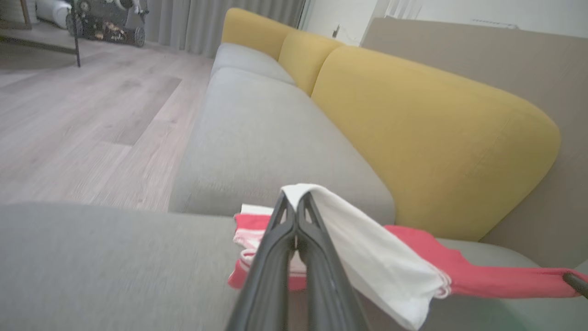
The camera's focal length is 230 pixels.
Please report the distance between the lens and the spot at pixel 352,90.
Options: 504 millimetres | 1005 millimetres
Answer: 1005 millimetres
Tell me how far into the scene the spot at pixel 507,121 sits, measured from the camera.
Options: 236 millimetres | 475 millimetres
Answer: 475 millimetres
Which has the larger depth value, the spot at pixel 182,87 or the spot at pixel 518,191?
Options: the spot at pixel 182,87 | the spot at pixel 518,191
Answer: the spot at pixel 182,87
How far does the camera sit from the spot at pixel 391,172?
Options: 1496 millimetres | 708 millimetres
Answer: 708 millimetres
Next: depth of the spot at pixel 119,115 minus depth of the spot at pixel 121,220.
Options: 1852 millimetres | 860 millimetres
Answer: 860 millimetres
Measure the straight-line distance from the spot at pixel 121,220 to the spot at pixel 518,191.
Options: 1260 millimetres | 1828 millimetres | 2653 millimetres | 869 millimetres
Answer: 869 millimetres
